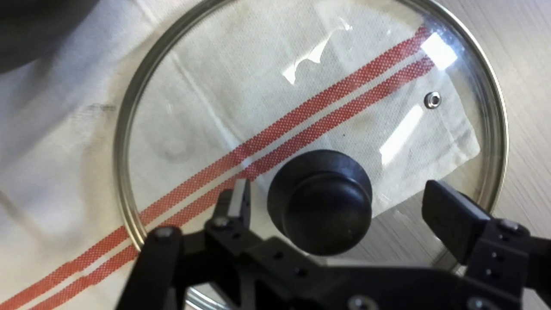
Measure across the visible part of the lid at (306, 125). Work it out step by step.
Physical span ≈ 25.0 cm
Edges: (120, 112), (506, 139)
Span in the image = √((506 − 120)² + (139 − 112)²) = 387 px
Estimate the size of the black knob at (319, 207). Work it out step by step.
Physical span ≈ 6.2 cm
Edges: (319, 150), (319, 255)
Span in the image = 255 − 150 = 105 px
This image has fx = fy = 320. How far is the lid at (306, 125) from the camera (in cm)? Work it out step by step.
Depth = focal length × physical span / span in the image = 320 × 25.0 / 387 = 20.7 cm
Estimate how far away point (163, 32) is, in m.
0.19
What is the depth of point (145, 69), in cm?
19.2
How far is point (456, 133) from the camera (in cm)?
20.8
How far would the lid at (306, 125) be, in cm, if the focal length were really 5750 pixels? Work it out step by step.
Depth = focal length × physical span / span in the image = 5750 × 25.0 / 387 = 371.4 cm
